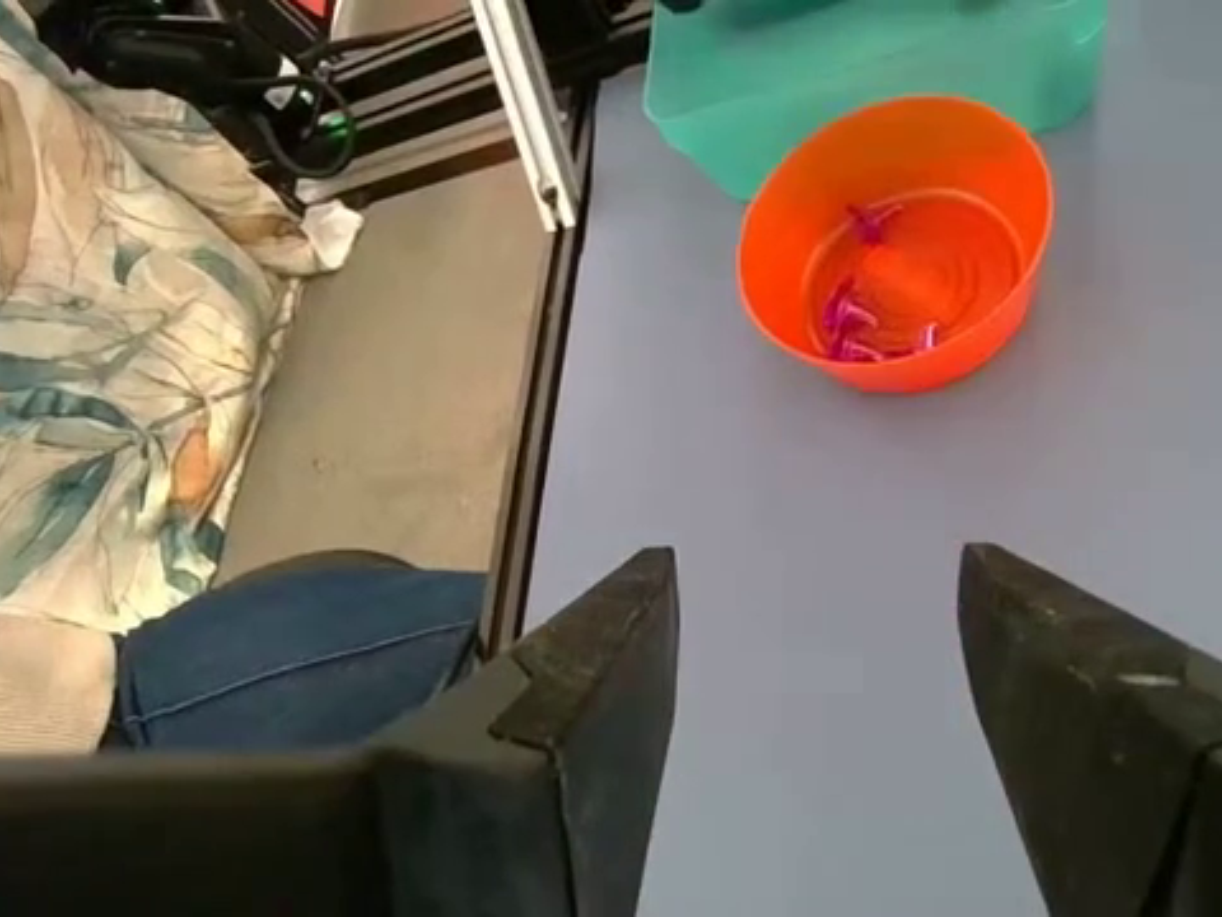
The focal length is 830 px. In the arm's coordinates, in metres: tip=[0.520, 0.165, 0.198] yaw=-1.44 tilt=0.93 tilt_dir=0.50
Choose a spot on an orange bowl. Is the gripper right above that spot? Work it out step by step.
Orange bowl: pixel (925, 161)
Where the gripper would land: (1024, 763)
Offset right in the image ≈ 0.003 m
Offset up in the image ≈ 0.228 m
Image right, in the arm's axes = (cos(yaw), sin(yaw)) = (cos(-1.44), sin(-1.44)) = (0.130, -0.991)
Image up, in the arm's axes = (-sin(yaw), cos(yaw)) = (0.991, 0.130)
Move = offset right · image right + offset up · image up = 0.003 · (0.130, -0.991) + 0.228 · (0.991, 0.130) = (0.226, 0.027) m
New position = tip + move = (0.520, 0.165) + (0.226, 0.027) = (0.746, 0.192) m
Length of the move = √(0.226² + 0.027²) = 0.228 m
Lined up (within 0.02 m)? 0.228 ≥ 0.02, so no
